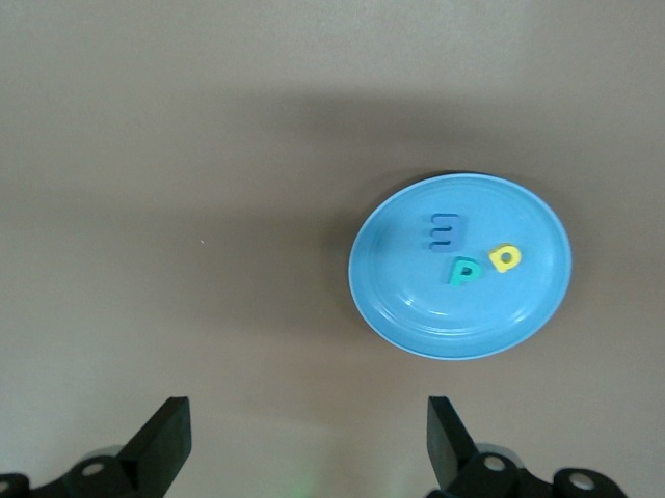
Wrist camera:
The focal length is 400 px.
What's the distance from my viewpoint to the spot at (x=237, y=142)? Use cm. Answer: approx. 36.1 cm
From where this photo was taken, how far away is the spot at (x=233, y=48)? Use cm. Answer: approx. 32.7 cm
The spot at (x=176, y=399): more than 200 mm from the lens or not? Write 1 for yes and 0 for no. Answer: 0
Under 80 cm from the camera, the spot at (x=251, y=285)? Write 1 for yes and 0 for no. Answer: 1
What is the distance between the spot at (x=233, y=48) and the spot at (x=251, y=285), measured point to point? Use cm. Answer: approx. 22.6 cm
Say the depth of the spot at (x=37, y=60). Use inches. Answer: approx. 13.7 in
